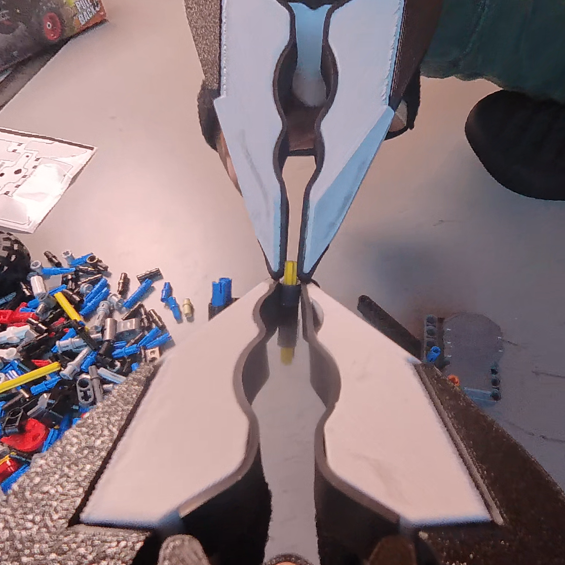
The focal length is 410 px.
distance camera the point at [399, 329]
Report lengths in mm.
Approximately 241 mm.
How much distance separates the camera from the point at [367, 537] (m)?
I'd say 0.066 m.
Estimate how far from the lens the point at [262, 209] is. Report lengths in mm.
Around 145 mm.
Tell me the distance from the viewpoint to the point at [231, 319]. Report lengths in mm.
Around 112 mm.
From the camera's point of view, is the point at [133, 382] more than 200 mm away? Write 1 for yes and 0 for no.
0
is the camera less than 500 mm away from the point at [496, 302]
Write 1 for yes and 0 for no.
1
